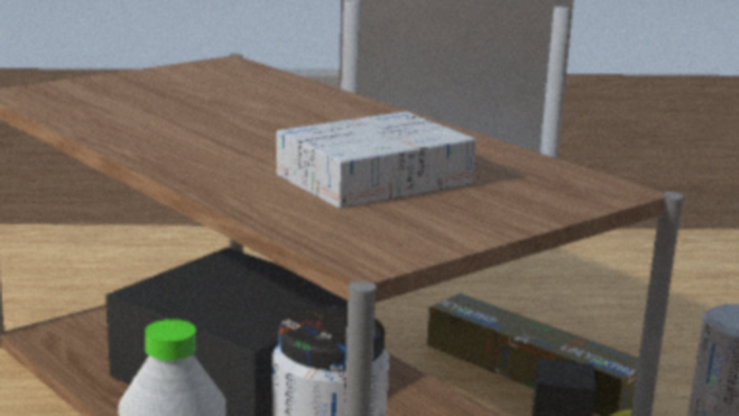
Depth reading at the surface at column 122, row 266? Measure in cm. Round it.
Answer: roughly 126 centimetres
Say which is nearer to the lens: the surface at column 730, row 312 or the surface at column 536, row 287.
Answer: the surface at column 730, row 312
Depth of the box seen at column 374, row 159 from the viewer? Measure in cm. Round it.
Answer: roughly 76 centimetres
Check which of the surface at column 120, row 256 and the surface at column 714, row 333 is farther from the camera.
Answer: the surface at column 120, row 256
